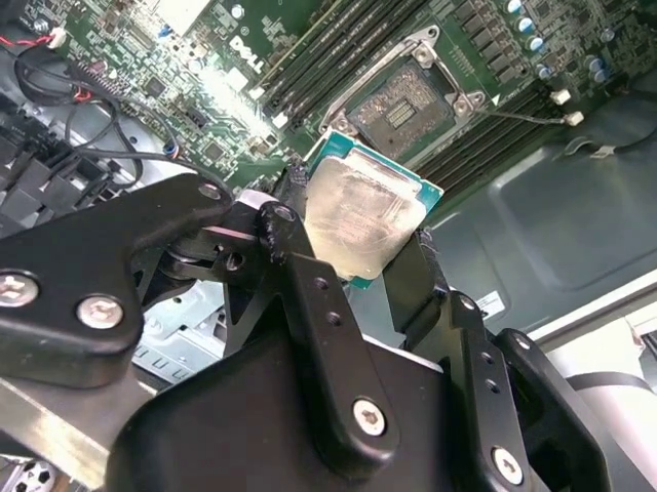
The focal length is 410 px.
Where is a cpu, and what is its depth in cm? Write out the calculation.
Pixel: (364, 215)
Edges: (307, 185), (406, 241)
Apparent size = sqrt((406 - 307)^2 + (241 - 185)^2) = 114 px
Actual size: about 4.2 cm
Depth = focal length * actual size / apparent size = 410 * 4.2 / 114 = 15.1 cm
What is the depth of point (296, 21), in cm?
25.7
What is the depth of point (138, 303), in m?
0.066
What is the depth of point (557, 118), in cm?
28.0
